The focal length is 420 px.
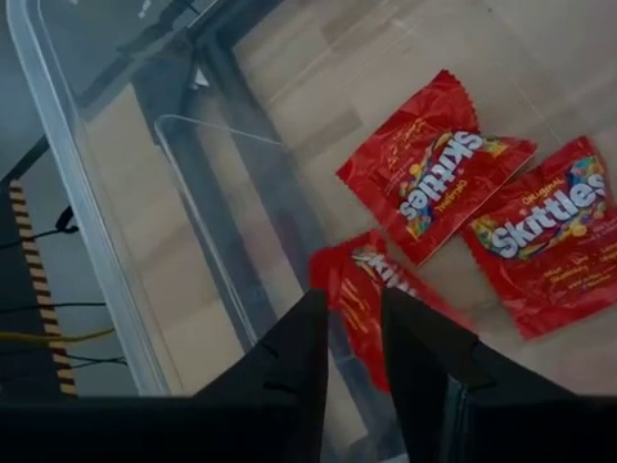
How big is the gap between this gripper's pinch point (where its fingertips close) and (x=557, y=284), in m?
0.13

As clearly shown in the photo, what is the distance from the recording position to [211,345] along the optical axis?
0.29m

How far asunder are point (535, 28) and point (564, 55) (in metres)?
0.02

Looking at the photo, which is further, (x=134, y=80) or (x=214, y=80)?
(x=134, y=80)

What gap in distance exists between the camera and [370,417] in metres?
0.23

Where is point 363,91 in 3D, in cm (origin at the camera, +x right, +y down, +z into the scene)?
(3.3, -8.4, 25.0)

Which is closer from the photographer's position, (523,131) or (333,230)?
(523,131)

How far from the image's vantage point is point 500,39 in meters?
0.22

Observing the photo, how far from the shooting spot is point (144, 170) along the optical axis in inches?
13.00

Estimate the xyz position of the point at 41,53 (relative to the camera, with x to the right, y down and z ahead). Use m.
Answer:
(-0.096, -0.064, 0.149)

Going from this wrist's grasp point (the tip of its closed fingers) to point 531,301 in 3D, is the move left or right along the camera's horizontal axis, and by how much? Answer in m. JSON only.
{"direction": "right", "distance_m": 0.095}

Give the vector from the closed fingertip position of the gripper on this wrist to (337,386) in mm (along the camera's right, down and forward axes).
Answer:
(6, 70, 132)

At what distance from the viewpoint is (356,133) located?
25.1 cm

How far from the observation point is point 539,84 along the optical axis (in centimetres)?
20.8

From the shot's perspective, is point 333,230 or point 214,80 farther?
point 214,80

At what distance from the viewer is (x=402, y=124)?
8.83 inches

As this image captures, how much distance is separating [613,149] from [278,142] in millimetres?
183

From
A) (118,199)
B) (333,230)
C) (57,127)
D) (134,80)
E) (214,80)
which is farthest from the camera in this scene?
(118,199)

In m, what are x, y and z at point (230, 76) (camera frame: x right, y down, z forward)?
(-0.053, -0.106, 0.284)

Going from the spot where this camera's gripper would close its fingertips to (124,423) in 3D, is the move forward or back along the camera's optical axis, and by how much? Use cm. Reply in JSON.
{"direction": "back", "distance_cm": 7.4}

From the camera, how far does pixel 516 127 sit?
0.21m

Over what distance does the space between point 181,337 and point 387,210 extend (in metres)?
0.18

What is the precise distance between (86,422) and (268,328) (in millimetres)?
235

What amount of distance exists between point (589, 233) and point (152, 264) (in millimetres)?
283

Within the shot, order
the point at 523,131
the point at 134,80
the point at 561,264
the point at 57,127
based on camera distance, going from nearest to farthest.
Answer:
the point at 57,127, the point at 561,264, the point at 523,131, the point at 134,80

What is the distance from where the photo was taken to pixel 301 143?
10.53 inches

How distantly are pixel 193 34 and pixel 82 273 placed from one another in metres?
1.70
